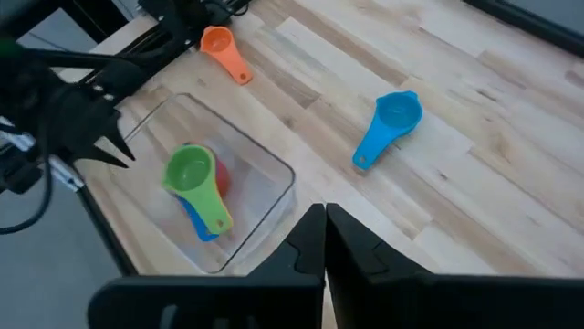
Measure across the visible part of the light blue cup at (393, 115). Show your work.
True span ≈ 12.4 cm
Endpoints: (356, 149), (416, 95)
Span in pixels = √((416 - 356)² + (149 - 95)²) = 81 px
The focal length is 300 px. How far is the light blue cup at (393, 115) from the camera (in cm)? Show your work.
Distance = focal length × true span / span in pixels = 300 × 12.4 / 81 = 45.9 cm
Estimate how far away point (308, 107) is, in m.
0.508
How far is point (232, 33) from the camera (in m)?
0.605
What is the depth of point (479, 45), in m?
0.501
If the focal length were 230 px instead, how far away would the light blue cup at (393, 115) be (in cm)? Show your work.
Distance = focal length × true span / span in pixels = 230 × 12.4 / 81 = 35.2 cm
